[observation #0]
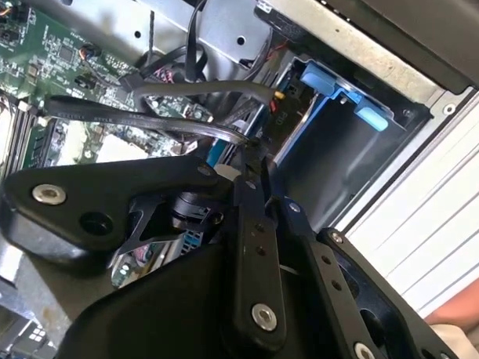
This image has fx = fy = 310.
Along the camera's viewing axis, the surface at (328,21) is 4.9 inches out.
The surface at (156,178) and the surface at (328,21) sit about 3.6 inches from each other.
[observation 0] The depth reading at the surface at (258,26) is 7.5 inches.
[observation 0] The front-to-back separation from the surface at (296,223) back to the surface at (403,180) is 8.7 inches.
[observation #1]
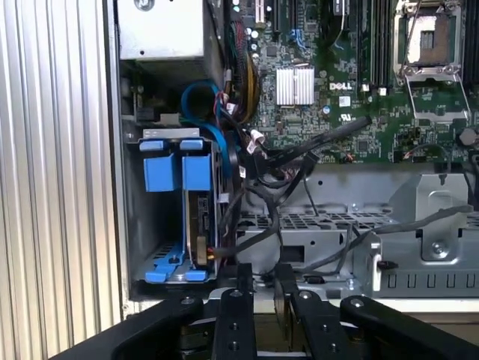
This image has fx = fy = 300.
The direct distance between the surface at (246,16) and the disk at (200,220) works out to 9.8 inches.
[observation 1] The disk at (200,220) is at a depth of 9.4 inches.
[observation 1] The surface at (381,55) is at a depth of 13.3 inches.
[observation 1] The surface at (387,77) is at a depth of 13.3 inches.
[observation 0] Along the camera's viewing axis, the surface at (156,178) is 3.7 inches out.
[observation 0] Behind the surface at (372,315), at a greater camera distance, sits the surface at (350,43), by 1.3 inches.
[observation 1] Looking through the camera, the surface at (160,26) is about 8.3 inches away.
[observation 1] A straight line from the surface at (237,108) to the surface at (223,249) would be 5.7 inches long.
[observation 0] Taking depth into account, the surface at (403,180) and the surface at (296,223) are 10.7 inches apart.
